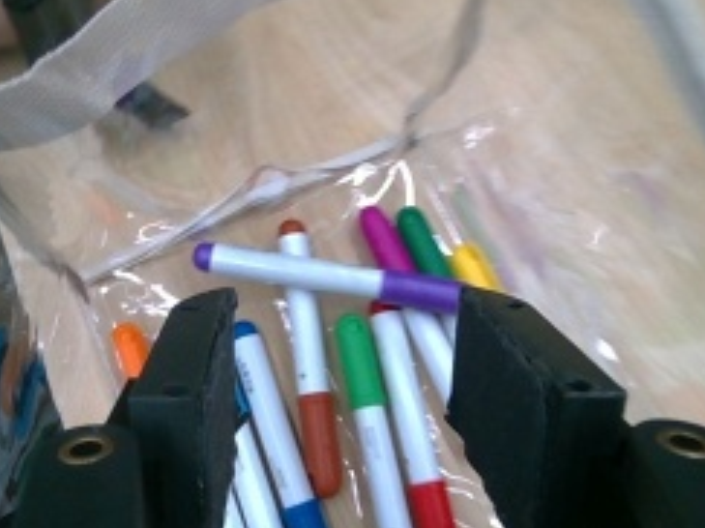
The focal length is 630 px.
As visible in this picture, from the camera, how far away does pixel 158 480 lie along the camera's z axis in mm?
73

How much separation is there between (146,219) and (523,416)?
0.280m

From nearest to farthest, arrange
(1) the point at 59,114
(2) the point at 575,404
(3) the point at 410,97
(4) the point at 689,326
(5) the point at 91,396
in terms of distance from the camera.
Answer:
(2) the point at 575,404 → (1) the point at 59,114 → (5) the point at 91,396 → (4) the point at 689,326 → (3) the point at 410,97

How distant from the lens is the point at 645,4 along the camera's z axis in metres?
0.143

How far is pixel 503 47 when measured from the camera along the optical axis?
0.387 metres

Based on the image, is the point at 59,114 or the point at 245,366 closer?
the point at 59,114

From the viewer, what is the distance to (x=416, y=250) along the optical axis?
0.319 metres

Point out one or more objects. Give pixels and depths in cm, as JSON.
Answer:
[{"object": "markers", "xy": [375, 439], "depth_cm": 28.2}, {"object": "purple marker", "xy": [332, 277], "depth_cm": 30.0}]

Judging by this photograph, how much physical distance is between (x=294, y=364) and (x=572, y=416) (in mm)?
230

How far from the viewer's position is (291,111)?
358mm

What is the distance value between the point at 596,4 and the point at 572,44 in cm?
3.6

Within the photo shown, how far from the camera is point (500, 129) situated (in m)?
0.366

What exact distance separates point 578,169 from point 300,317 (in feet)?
0.583

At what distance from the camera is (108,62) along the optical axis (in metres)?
0.177

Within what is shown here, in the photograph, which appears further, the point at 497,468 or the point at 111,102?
the point at 111,102

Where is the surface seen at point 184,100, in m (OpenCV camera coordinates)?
(-0.096, -0.093, 0.355)

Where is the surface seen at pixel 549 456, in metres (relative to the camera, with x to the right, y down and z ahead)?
(0.023, 0.023, 0.076)

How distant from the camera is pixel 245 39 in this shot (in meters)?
0.373
